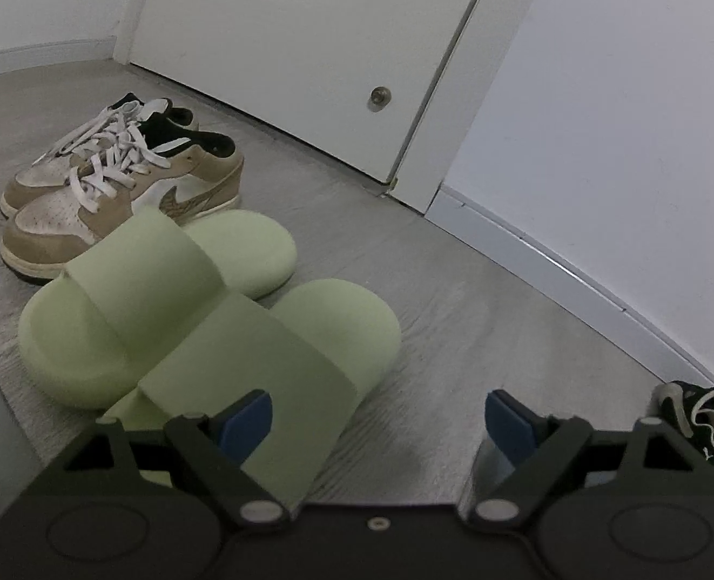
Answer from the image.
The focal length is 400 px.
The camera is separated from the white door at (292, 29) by fifty-five centimetres.
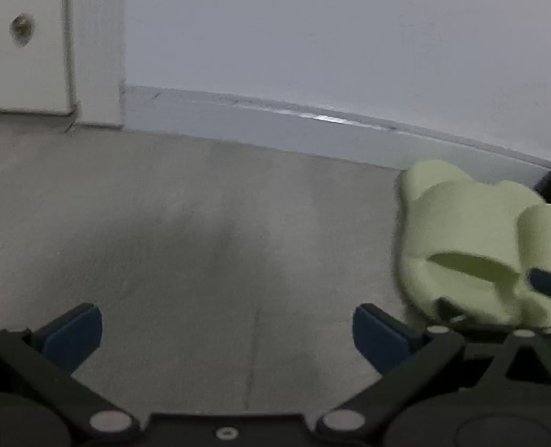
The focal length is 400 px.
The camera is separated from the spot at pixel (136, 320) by twenty-five centimetres.
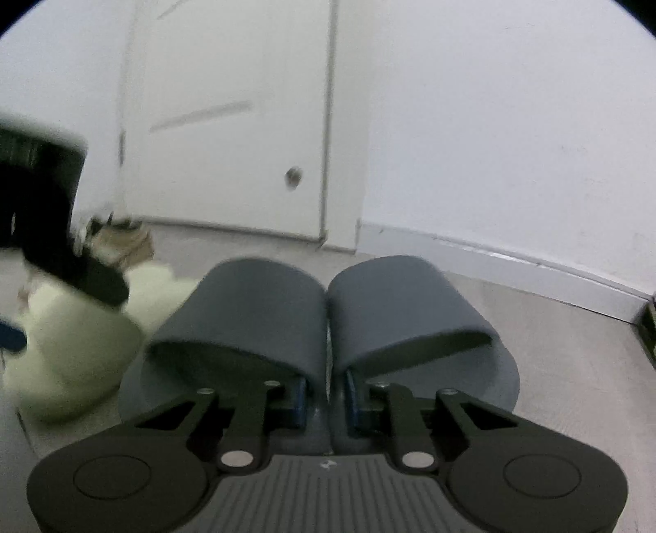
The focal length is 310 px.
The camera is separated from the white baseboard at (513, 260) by forty-eight centimetres.
